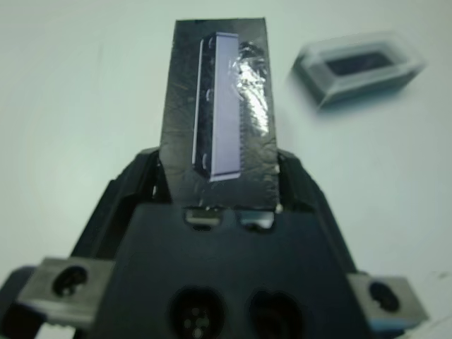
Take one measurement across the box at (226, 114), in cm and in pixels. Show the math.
Real size ≈ 5.2 cm
Edges: (163, 116), (272, 113)
Size in pixels = √((272 − 163)² + (116 − 113)²) = 109 px
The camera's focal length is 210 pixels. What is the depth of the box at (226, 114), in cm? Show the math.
Depth = focal length × real size / size in pixels = 210 × 5.2 / 109 = 10.0 cm
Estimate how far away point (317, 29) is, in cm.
19.6
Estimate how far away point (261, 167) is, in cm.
9.1
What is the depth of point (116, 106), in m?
0.15
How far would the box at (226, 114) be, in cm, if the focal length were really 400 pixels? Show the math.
Depth = focal length × real size / size in pixels = 400 × 5.2 / 109 = 19.1 cm
